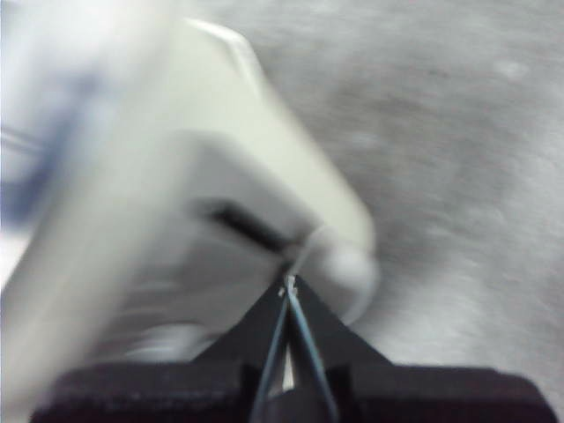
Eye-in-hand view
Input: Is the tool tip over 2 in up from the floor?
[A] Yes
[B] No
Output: [A] Yes
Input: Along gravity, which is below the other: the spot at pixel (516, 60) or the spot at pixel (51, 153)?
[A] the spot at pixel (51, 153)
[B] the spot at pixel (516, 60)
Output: [B] the spot at pixel (516, 60)
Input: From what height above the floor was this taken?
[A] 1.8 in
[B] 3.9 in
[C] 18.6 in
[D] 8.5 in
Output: [D] 8.5 in
